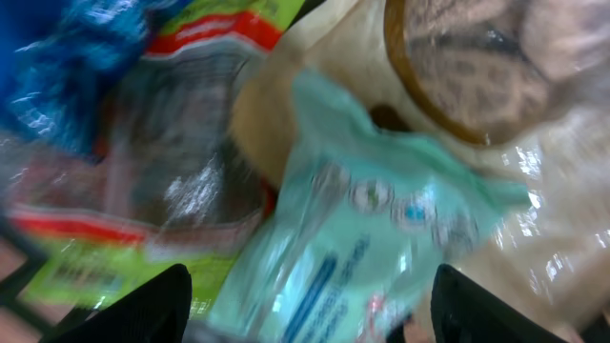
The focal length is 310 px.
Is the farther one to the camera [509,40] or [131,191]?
[131,191]

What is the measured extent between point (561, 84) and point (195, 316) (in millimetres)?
172

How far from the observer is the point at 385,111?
10.2cm

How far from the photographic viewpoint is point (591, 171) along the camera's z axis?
9.1 cm

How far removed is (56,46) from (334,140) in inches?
3.31

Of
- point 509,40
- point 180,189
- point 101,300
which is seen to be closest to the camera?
point 509,40

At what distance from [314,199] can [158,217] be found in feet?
0.194

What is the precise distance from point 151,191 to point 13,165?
0.057 meters

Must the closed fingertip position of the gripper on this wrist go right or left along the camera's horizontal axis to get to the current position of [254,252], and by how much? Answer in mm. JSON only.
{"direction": "left", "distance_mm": 19}

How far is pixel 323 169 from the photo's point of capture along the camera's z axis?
0.097 meters

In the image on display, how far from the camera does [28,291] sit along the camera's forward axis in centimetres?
16.1

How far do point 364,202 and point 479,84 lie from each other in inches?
1.95

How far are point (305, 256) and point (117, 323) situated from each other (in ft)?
0.202

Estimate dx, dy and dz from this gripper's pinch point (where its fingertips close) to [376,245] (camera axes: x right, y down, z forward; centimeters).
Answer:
(2.4, -0.9, 0.9)

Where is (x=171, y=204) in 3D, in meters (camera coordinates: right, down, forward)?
(-0.049, 0.012, 0.111)

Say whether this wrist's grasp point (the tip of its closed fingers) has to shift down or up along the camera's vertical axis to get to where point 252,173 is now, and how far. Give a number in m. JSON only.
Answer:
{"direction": "up", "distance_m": 0.033}

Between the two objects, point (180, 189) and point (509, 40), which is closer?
point (509, 40)

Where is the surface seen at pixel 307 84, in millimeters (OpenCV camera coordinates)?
(0, -27, 96)

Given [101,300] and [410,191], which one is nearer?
[410,191]

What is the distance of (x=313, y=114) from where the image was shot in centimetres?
9.7

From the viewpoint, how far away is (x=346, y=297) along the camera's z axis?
114 mm

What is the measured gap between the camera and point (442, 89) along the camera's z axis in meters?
0.096

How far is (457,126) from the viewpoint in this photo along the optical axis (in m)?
0.096

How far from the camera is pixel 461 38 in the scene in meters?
0.091

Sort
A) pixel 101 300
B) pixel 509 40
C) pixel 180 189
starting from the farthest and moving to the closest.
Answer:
pixel 101 300 → pixel 180 189 → pixel 509 40

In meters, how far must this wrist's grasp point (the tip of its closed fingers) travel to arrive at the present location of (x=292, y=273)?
0.019

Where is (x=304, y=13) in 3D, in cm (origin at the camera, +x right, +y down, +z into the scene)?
(-0.1, -5.2, 10.0)
